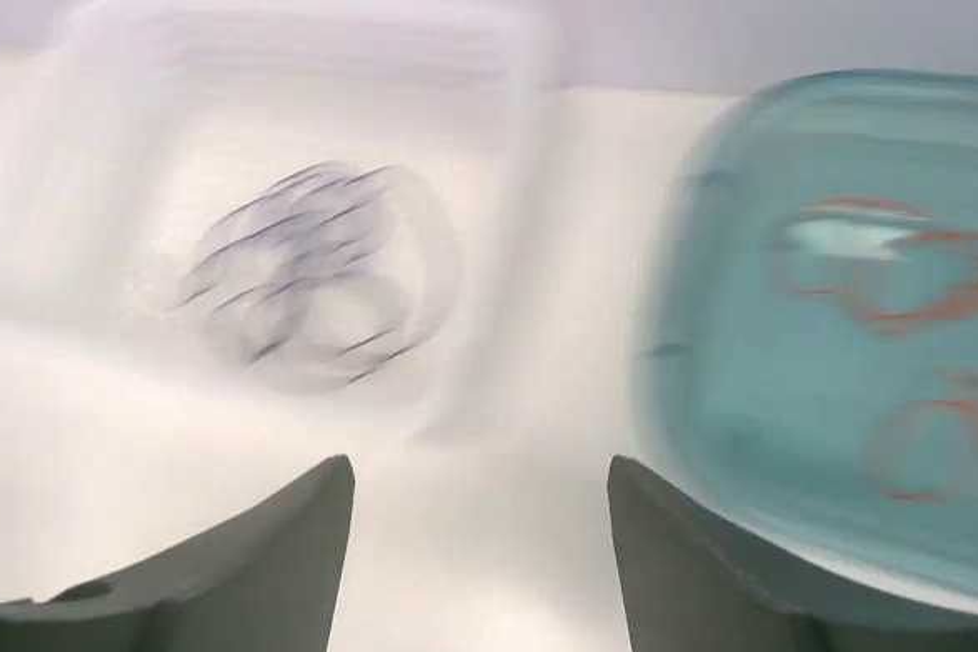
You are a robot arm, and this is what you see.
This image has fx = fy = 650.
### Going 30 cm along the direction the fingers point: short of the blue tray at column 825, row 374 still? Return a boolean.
false

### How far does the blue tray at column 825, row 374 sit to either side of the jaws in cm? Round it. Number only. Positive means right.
+21

